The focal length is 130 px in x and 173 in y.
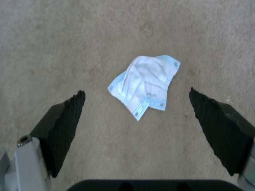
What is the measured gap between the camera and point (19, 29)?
291 millimetres

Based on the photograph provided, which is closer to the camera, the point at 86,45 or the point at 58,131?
the point at 58,131

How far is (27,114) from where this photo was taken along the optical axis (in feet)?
0.878

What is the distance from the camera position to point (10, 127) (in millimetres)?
268

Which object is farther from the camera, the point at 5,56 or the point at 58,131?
the point at 5,56

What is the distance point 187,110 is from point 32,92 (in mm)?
326

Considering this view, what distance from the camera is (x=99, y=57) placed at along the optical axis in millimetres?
275

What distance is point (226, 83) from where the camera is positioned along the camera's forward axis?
0.822 feet

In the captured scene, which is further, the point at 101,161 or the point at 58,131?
the point at 101,161

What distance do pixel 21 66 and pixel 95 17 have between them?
18.2 centimetres

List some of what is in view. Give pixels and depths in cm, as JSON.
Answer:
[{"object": "tissue", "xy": [145, 84], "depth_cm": 26.4}]

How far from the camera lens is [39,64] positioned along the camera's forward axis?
277 mm

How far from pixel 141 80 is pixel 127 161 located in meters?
0.125

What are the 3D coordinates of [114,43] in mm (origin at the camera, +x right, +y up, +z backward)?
(-29, 81, -274)

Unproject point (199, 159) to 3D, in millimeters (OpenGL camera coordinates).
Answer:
(138, -95, -249)

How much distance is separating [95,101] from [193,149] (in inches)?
8.27

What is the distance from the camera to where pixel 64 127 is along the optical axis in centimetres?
8.8

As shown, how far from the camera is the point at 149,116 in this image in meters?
0.266
